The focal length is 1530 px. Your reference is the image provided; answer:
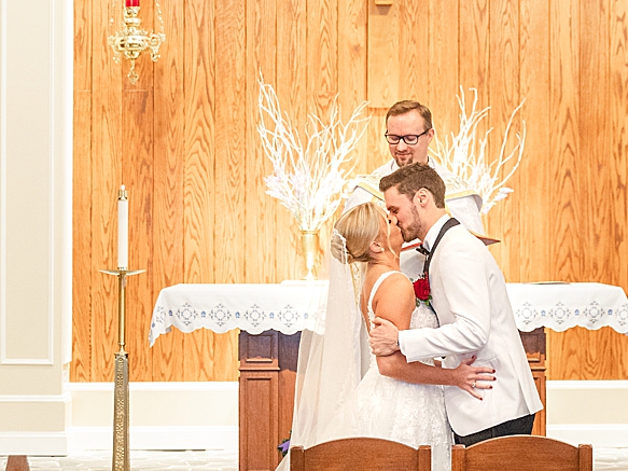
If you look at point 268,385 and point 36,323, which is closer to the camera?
point 268,385

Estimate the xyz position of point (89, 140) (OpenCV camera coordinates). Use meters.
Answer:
(-1.26, -0.54, 8.72)

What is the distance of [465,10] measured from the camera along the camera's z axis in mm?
8728

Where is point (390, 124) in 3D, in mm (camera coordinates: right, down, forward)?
(301, -436, 5980)

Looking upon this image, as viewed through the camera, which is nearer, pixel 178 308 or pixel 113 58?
pixel 178 308

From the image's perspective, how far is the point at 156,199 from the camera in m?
8.68

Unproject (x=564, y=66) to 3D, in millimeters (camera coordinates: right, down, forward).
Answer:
(1441, -971, 8676)

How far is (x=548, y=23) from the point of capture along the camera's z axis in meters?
8.68

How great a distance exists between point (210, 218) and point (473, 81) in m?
1.69

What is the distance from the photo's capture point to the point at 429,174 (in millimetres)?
4944

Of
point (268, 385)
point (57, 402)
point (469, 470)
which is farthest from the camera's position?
point (57, 402)

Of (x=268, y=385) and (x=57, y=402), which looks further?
(x=57, y=402)

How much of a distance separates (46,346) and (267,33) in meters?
2.14

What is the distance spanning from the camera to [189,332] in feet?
25.5

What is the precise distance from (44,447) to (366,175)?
2288 mm

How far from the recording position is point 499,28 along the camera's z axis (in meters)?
8.70

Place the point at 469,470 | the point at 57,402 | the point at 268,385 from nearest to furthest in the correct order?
the point at 469,470
the point at 268,385
the point at 57,402

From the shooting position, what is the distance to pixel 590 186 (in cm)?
866

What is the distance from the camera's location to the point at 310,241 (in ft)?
25.3

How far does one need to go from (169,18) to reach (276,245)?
1.42 metres

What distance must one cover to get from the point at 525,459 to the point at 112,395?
416cm

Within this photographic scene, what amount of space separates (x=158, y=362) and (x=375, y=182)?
1.85m

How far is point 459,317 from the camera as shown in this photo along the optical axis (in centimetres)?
477
